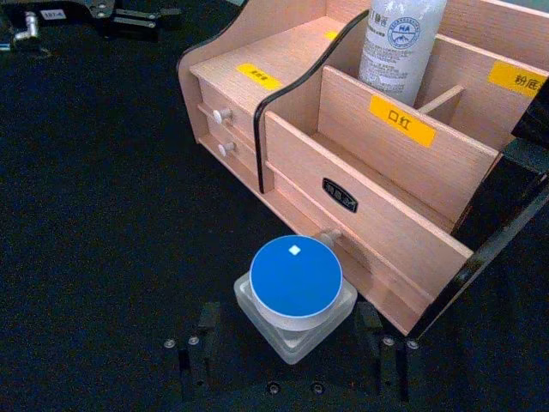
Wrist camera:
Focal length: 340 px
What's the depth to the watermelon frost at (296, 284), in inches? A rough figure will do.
Around 8 inches.
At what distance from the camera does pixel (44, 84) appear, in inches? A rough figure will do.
Around 18 inches.
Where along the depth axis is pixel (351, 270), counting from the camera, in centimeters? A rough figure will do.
Around 25 centimeters.
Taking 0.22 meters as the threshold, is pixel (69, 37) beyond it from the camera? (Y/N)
Y.
